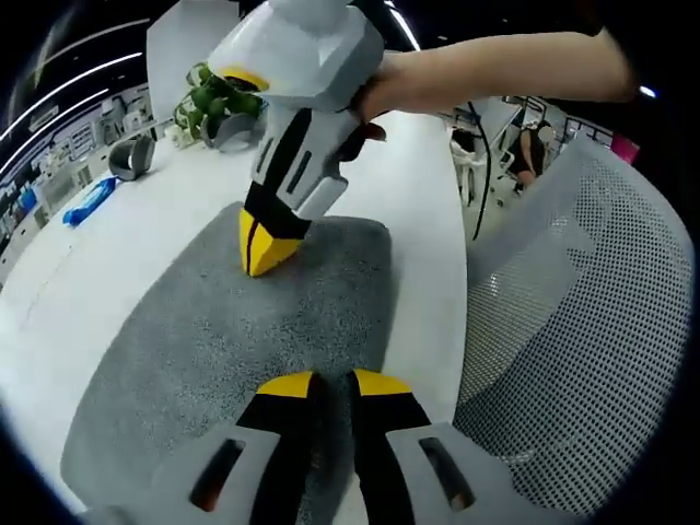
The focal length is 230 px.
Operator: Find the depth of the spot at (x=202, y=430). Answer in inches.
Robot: Depth: 3.5 in.
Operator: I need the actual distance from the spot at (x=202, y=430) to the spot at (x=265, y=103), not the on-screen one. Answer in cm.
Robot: Looks like 61.7 cm.
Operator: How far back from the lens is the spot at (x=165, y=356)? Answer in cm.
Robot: Somewhere near 11.4 cm.
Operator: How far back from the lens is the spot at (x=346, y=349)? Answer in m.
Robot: Somewhere near 0.133 m.
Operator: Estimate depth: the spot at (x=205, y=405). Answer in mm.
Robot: 99 mm from the camera.
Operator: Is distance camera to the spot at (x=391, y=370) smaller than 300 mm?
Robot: yep
